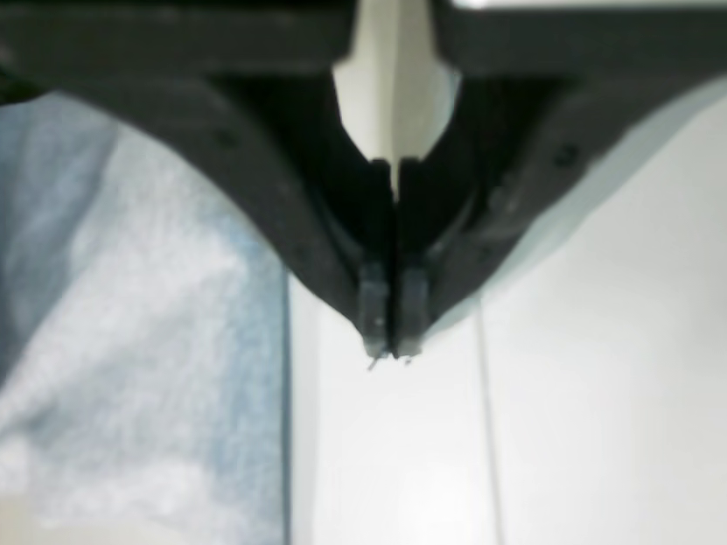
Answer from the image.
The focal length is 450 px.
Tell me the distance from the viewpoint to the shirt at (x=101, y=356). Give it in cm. 15 cm
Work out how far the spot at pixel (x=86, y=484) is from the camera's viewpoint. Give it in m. 0.15 m
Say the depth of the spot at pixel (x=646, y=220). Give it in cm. 8 cm
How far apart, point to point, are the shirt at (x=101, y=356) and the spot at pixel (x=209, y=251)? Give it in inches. 2 in
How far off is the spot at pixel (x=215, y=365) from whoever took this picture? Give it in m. 0.13 m
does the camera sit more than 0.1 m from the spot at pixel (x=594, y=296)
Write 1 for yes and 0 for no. 0
